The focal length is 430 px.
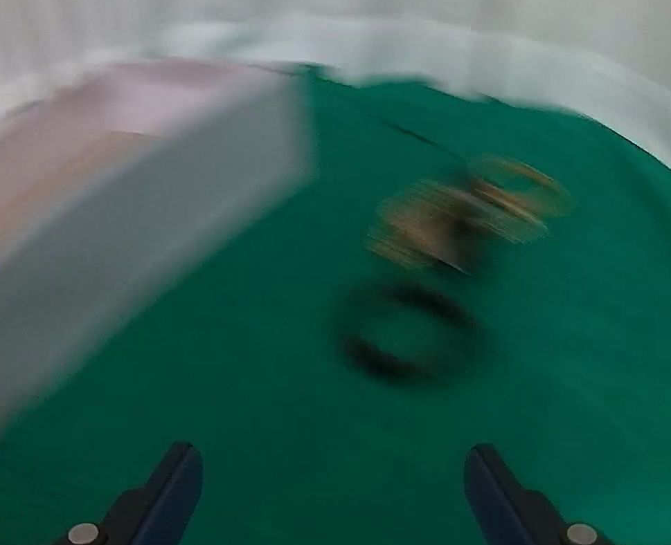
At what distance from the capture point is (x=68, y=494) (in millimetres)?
160

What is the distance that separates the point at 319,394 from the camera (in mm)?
202

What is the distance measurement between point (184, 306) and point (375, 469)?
0.15 m

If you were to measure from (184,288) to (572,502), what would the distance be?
0.25 m

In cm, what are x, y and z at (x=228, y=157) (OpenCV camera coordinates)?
(-7.6, -8.5, 29.4)

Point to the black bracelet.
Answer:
[408, 337]

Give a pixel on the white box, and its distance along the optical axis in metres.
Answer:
(73,281), 0.224 metres

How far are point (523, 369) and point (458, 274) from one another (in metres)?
0.07

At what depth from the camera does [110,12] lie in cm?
56.2

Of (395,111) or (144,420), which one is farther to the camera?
(395,111)

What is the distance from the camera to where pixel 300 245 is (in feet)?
0.94

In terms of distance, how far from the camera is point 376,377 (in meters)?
0.21

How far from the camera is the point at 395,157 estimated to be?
0.37m

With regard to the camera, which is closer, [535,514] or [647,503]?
[535,514]

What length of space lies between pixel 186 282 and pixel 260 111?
0.448ft

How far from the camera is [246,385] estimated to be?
209mm

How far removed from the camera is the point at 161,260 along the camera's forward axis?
27.9cm

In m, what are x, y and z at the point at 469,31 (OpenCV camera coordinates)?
(0.152, -0.283, 0.417)

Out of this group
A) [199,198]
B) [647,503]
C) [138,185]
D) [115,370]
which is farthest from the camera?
[199,198]
